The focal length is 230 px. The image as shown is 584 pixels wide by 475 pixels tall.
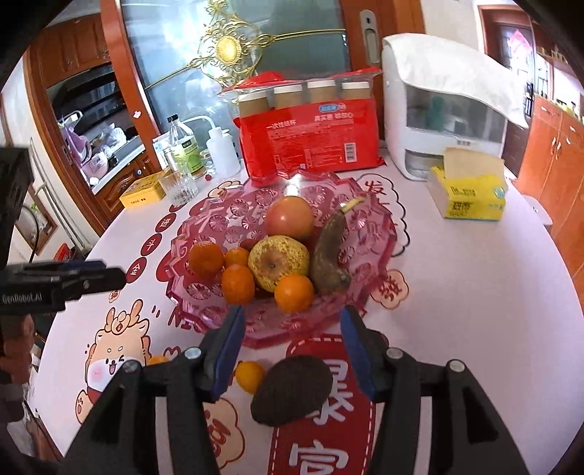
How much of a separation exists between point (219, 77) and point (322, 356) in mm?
656

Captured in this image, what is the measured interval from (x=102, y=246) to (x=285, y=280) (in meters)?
0.586

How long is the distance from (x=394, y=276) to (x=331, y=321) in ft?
0.447

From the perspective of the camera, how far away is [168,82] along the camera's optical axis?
443 mm

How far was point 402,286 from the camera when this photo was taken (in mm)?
250

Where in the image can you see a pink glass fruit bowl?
(368, 256)

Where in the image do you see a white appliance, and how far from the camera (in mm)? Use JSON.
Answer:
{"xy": [441, 105], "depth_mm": 259}

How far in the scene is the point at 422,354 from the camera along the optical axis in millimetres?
190

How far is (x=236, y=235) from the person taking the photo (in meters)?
0.335

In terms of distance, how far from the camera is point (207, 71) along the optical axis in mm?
423

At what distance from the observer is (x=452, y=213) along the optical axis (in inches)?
11.53

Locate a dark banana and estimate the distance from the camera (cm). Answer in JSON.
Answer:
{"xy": [328, 256], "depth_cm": 24.2}

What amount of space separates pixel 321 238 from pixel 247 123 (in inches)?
10.57

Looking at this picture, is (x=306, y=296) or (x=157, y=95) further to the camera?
(x=157, y=95)

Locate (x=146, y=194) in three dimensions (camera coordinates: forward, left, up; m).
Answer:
(0.523, 0.417, 0.163)

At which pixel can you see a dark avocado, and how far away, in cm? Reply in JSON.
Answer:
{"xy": [289, 390], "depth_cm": 15.3}

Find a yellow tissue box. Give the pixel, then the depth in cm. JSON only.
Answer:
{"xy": [471, 190], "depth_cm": 26.5}

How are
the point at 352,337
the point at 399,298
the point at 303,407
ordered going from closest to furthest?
1. the point at 352,337
2. the point at 303,407
3. the point at 399,298

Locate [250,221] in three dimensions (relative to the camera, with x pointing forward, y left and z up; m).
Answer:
(0.347, 0.066, 0.047)

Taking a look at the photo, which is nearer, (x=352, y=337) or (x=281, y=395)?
(x=352, y=337)

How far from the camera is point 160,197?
0.534 m

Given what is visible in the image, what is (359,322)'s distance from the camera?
0.098 m

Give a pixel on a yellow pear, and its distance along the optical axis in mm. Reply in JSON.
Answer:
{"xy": [279, 261], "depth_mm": 239}
